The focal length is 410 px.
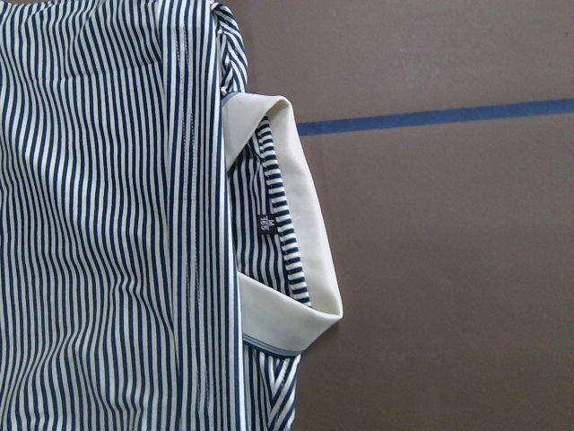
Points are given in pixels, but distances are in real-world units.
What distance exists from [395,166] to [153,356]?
212 mm

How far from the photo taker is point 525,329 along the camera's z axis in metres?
0.259

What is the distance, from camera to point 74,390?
0.292 metres

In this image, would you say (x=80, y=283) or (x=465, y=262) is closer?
(x=465, y=262)

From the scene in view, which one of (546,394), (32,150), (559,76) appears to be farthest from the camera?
(32,150)

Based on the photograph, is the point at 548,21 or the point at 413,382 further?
the point at 548,21

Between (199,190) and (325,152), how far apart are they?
9.3cm

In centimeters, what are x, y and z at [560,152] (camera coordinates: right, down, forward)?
(18.0, -4.1, 27.3)

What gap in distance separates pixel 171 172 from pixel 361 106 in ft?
0.472

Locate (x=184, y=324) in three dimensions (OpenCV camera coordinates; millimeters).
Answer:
(-70, 74, 278)

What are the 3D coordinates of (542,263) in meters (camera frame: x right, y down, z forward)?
(0.162, 0.031, 0.264)

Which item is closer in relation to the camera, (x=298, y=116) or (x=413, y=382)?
(x=413, y=382)

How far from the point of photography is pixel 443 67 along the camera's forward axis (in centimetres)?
29.5

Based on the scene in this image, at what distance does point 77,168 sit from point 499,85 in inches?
12.38

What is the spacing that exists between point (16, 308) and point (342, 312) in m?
0.240

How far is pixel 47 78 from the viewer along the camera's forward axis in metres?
0.335

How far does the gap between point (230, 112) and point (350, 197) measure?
105 mm

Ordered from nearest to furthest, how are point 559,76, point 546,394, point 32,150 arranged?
point 546,394 < point 559,76 < point 32,150

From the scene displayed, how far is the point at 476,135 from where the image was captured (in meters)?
0.284

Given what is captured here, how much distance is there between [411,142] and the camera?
0.949 ft

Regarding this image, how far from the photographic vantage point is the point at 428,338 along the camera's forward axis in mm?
266

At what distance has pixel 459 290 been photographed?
10.56 inches

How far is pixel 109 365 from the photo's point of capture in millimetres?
287
